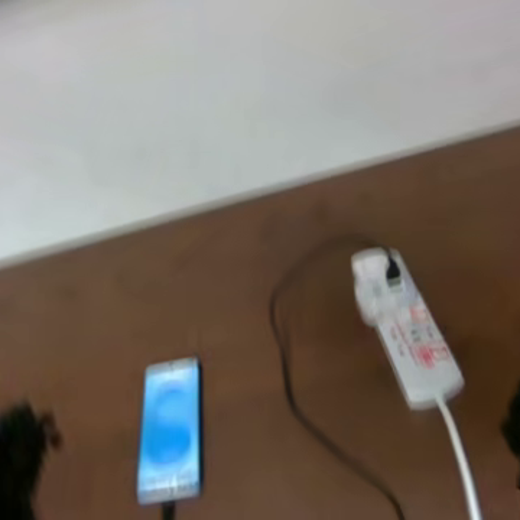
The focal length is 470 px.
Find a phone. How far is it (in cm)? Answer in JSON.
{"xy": [169, 477], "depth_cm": 51.7}
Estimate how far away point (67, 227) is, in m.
0.775
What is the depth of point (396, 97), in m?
0.688
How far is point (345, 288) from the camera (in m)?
0.634
